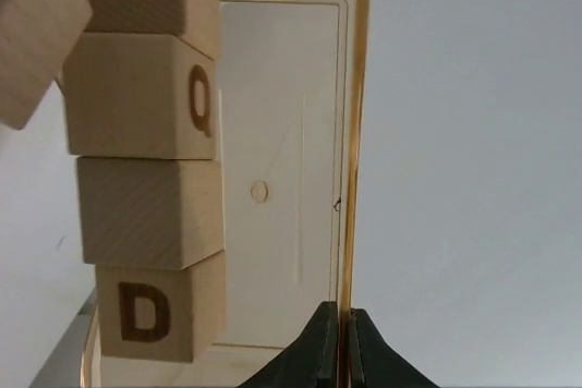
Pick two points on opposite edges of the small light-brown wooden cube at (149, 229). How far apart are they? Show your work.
Physical size: about 2.9 cm
Edge pixels: (148, 267), (151, 159)
Size in pixels = sqrt((151 - 148)^2 + (267 - 159)^2) = 108 px
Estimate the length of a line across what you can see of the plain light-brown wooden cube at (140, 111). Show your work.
Physical size: about 2.9 cm
Edge pixels: (140, 34), (140, 157)
Size in pixels = 157 - 34 = 123 px
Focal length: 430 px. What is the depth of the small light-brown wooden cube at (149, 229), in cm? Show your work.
Distance = focal length * physical size / size in pixels = 430 * 2.9 / 108 = 11.5 cm
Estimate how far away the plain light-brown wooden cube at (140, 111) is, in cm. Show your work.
Distance = focal length * physical size / size in pixels = 430 * 2.9 / 123 = 10.1 cm
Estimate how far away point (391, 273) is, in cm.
66.5
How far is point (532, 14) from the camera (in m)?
0.49
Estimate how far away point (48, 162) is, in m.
0.19
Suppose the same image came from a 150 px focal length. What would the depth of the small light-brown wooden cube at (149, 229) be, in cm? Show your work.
Distance = focal length * physical size / size in pixels = 150 * 2.9 / 108 = 4.0 cm
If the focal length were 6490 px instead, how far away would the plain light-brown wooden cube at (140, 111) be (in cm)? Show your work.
Distance = focal length * physical size / size in pixels = 6490 * 2.9 / 123 = 153.0 cm
